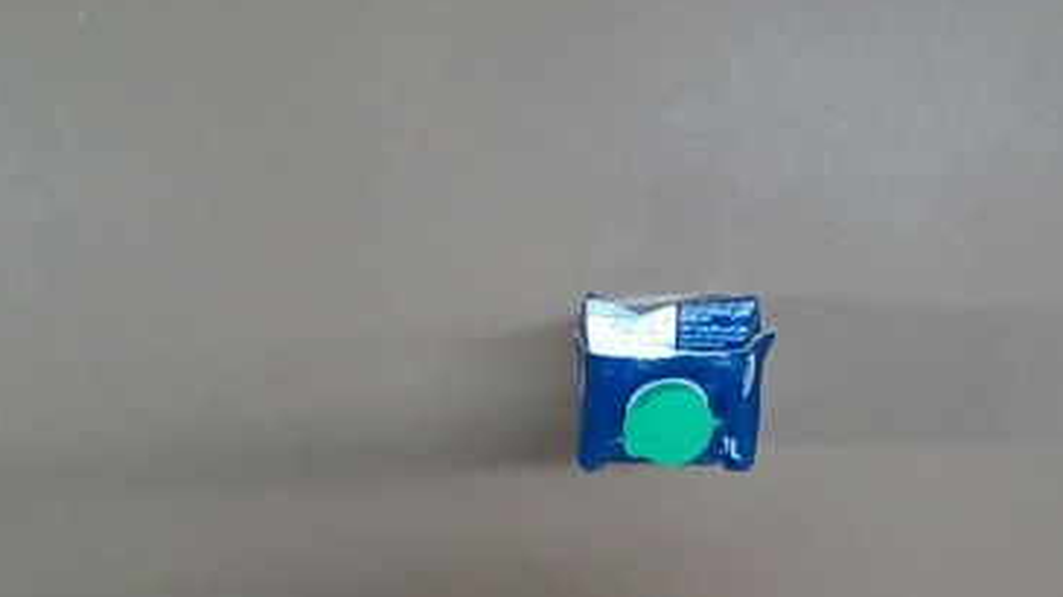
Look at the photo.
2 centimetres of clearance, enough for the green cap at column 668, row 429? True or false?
false
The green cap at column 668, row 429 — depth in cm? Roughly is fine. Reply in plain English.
It's roughly 43 centimetres from the lens.
